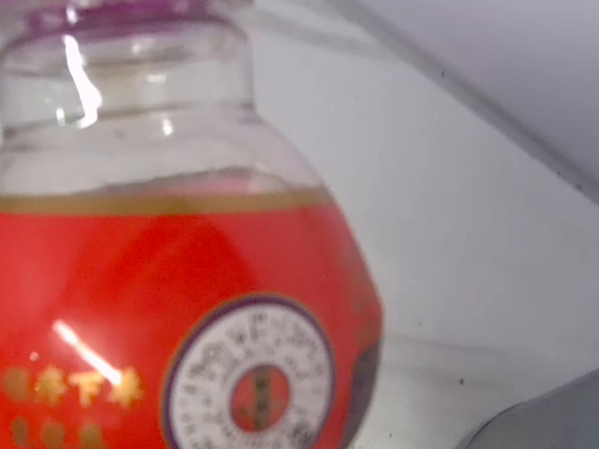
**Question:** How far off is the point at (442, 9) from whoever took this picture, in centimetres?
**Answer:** I'd say 54 centimetres.

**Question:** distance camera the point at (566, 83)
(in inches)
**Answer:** Somewhere near 21 inches.

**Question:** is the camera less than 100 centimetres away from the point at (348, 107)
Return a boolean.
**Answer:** True

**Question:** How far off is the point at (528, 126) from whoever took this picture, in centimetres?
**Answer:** 57 centimetres or so.

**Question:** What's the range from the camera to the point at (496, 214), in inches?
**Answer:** 20 inches.

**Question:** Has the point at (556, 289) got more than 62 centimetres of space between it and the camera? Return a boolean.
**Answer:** False

